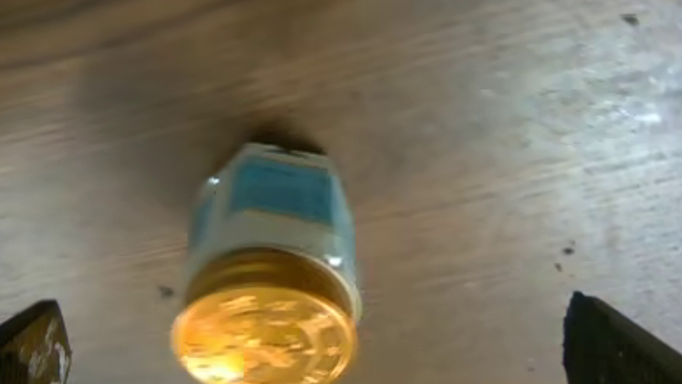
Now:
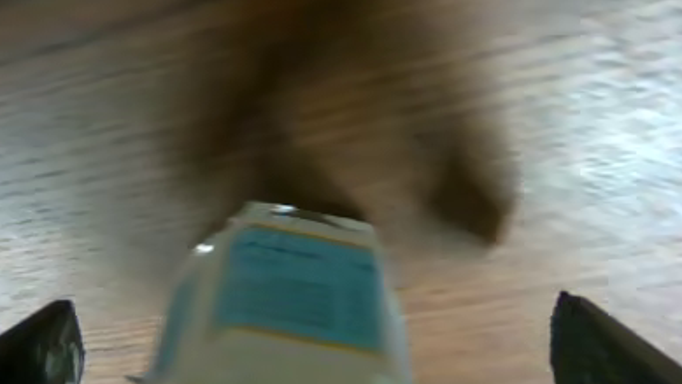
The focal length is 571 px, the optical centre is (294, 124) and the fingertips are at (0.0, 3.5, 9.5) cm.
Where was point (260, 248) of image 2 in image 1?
[256, 168]
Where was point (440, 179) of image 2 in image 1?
[374, 124]
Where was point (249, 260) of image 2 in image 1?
[250, 175]
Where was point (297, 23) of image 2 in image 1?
[276, 21]
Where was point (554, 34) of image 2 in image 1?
[439, 24]
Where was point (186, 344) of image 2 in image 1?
[210, 226]
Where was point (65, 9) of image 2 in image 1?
[126, 16]
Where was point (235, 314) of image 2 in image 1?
[244, 202]
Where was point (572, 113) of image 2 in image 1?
[456, 75]
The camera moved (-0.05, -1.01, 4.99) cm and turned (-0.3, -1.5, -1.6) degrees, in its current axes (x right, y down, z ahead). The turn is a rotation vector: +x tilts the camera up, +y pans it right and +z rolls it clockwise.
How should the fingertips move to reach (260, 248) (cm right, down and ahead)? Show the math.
In image 1: (256, 168)
Lens distortion: small
With the camera's turn undone = (256, 168) rotated by (0.3, 1.5, 1.6) degrees = (270, 164)
Parallax in y = 164 - 248 = -84 px
Pixels from centre = 164 - 124 = 40 px
Depth = (focal length × move down - pixels from centre × move ahead) / parallax = (571 × (-1.01) - 40 × 4.99) / (-84) = (-576.71 - 199.6) / (-84) = -776.31 / (-84) = 9.2 cm
Right of the camera = (x - centre x) × depth / focal length = (260 - 294) × 9.2 / 571 = -0.5 cm
Down from the camera = (y - centre y) × depth / focal length = (248 - 124) × 9.2 / 571 = 2.0 cm
Offset = (right, down, depth) - fingertips = (-0.5, 2.0, 9.2) - (0.0, 3.5, 9.5) = (-0.5, -1.5, -0.3) cm
Between the fingers? maybe
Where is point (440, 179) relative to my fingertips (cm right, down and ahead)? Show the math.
In image 1: (374, 124)
Lens distortion: small
With the camera's turn undone = (374, 124) rotated by (0.3, 1.5, 1.6) degrees = (389, 123)
Parallax in y = 123 - 179 = -56 px
Pixels from centre = 123 - 124 = -1 px
Depth = (focal length × move down - pixels from centre × move ahead) / parallax = (571 × (-1.01) - (-1) × 4.99) / (-56) = (-576.71 - (-4.99)) / (-56) = -571.72 / (-56) = 10.2 cm
Right of the camera = (x - centre x) × depth / focal length = (440 - 294) × 10.2 / 571 = 2.6 cm
Down from the camera = (y - centre y) × depth / focal length = (179 - 124) × 10.2 / 571 = 1.0 cm
Offset = (right, down, depth) - fingertips = (2.6, 1.0, 10.2) - (0.0, 3.5, 9.5) = (2.6, -2.5, 0.7) cm
Between the fingers? no
